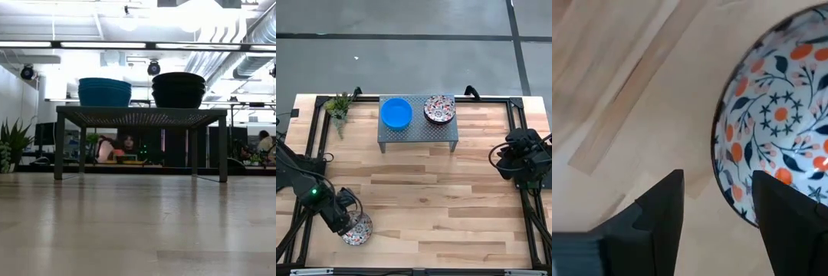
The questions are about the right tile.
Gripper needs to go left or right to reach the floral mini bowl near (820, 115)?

right

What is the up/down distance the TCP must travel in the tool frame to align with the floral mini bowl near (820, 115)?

16 mm up

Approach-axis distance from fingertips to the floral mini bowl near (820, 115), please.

~58 mm

